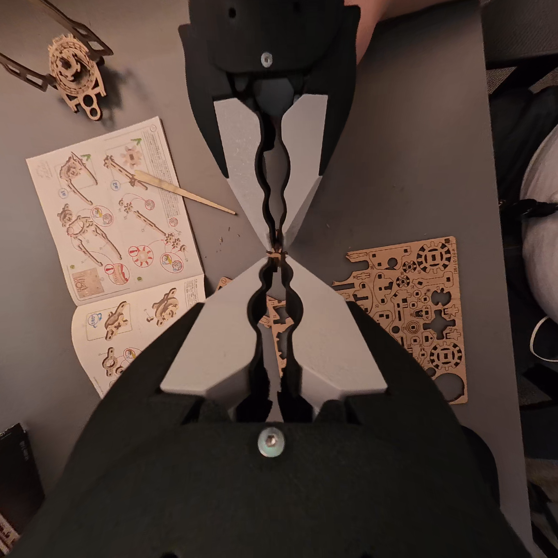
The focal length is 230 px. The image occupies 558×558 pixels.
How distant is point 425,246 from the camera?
218 millimetres

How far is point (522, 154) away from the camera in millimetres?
311

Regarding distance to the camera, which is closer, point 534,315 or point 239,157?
point 239,157

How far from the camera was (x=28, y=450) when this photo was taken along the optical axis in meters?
0.26

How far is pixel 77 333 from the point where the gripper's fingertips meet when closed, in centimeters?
22.6

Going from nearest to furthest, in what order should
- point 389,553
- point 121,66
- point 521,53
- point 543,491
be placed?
point 389,553, point 121,66, point 521,53, point 543,491

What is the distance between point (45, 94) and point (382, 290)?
37.5cm

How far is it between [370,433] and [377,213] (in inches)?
8.19

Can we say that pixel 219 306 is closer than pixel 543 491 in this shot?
Yes

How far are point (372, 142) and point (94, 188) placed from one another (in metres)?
0.27

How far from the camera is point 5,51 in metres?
0.22

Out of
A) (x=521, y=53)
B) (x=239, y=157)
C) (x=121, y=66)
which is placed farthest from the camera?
(x=521, y=53)

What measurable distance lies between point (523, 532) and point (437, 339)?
9.06 inches

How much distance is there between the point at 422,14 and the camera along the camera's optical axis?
0.20 m

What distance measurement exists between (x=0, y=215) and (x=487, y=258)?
0.48 meters

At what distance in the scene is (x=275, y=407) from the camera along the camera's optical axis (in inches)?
9.72

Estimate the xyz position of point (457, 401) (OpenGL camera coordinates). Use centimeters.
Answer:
(17.8, -12.1, -23.3)

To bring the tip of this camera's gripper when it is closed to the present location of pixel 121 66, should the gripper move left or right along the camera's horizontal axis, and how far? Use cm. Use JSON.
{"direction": "left", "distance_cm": 14.6}

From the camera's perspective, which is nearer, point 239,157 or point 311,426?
point 311,426

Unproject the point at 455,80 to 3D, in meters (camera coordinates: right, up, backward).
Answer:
(0.155, 0.174, -0.205)

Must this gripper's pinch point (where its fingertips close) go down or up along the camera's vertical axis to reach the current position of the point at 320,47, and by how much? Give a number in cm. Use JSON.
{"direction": "up", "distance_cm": 9.8}

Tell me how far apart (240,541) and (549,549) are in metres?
0.96

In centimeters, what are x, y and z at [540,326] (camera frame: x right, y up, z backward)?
(38.7, -7.0, -34.6)

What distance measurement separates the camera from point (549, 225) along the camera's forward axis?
0.887ft

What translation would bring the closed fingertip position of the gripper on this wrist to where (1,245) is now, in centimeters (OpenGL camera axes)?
(-28.8, 2.1, -9.1)

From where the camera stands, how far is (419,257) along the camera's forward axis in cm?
22.0

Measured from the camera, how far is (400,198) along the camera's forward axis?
21.8 centimetres
